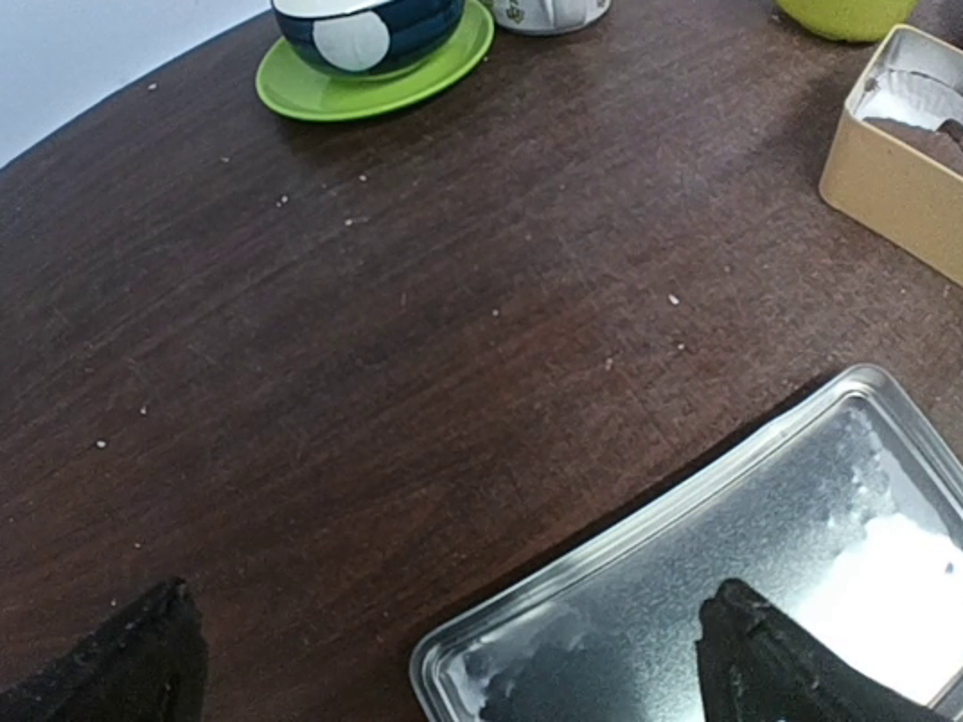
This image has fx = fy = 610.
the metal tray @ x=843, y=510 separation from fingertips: 152 millimetres
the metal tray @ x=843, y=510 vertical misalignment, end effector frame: down 44 millimetres
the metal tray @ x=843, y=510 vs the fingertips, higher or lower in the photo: higher
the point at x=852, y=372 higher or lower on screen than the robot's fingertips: higher
